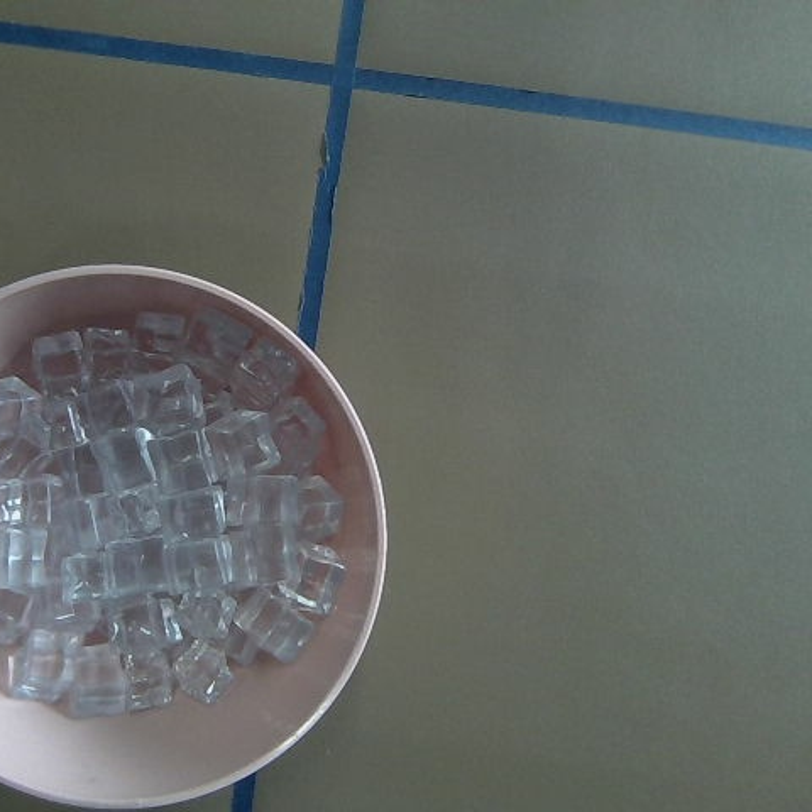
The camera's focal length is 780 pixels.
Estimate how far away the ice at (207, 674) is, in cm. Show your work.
Physical span: about 2.4 cm
Edges: (185, 652), (223, 691)
Span in the image = sqrt((223 - 185)^2 + (691 - 652)^2) = 54 px
Depth = focal length * physical span / span in the image = 780 * 2.4 / 54 = 34.7 cm
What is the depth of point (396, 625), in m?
0.39
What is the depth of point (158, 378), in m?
0.33
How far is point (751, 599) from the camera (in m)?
0.39
